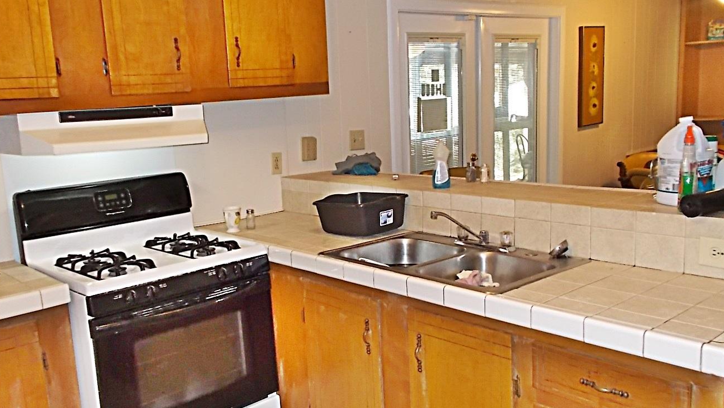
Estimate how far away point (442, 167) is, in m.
2.88
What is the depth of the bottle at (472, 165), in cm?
307.1
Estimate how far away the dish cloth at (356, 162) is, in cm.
360.7
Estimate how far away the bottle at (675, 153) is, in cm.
228.2
